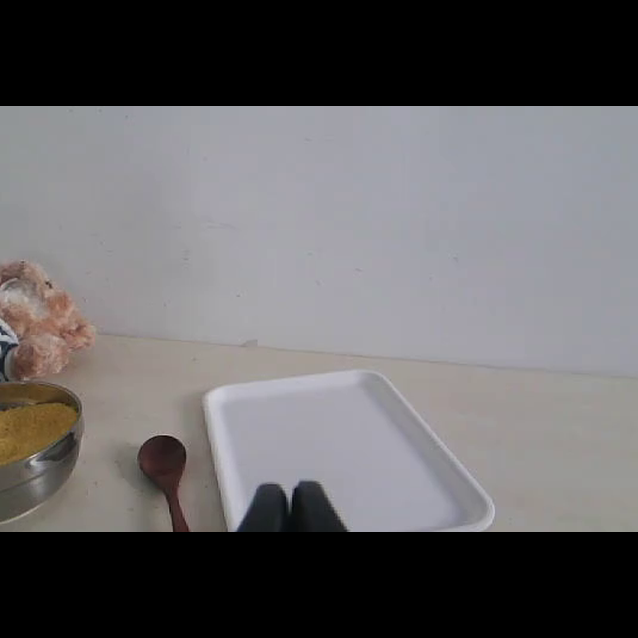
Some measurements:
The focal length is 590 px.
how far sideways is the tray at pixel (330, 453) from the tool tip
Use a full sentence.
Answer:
Compared with the fingertips, the tray at pixel (330, 453) sits off to the side by 3.8 cm right.
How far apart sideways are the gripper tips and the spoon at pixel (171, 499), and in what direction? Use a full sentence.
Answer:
The lateral move that lines the hand up with the spoon at pixel (171, 499) is 9.1 cm left.
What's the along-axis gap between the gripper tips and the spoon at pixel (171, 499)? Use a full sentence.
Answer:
In the pointing direction, the distance still to close between the jaws and the spoon at pixel (171, 499) is 29.5 cm.
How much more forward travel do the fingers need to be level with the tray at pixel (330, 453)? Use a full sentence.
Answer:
In the pointing direction, the distance still to close between the jaws and the tray at pixel (330, 453) is 36.4 cm.
